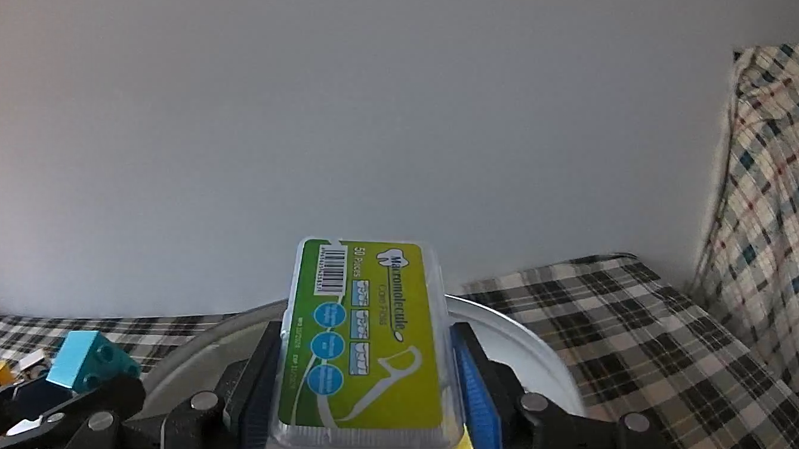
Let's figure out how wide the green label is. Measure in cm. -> 4.2 centimeters
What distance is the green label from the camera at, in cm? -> 9.7 centimeters
